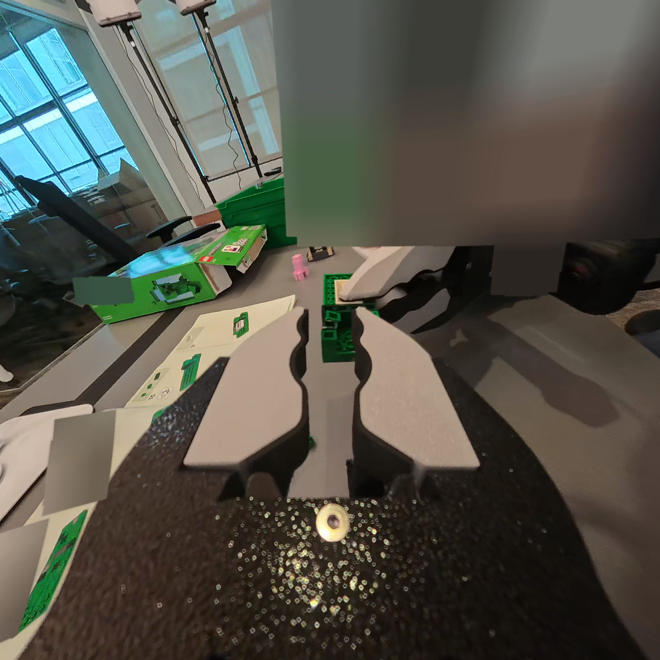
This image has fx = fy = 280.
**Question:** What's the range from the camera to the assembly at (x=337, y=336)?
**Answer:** It's about 15.1 cm away.

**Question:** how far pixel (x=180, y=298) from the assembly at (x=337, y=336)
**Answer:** About 48.0 cm.

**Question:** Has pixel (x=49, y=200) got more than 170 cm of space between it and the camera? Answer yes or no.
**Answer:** No

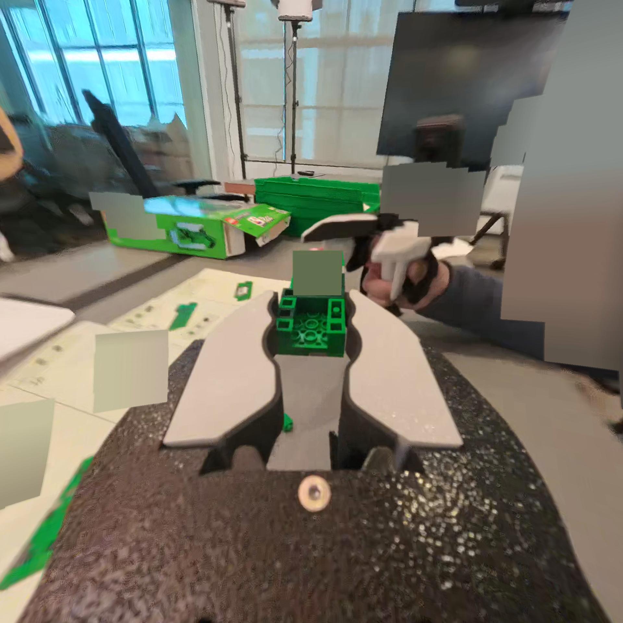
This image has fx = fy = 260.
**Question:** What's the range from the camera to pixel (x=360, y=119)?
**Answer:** It's about 359.3 cm away.

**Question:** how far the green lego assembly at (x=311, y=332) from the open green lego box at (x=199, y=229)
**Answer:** About 45.4 cm.

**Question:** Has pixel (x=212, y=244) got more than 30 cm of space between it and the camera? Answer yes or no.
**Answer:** Yes

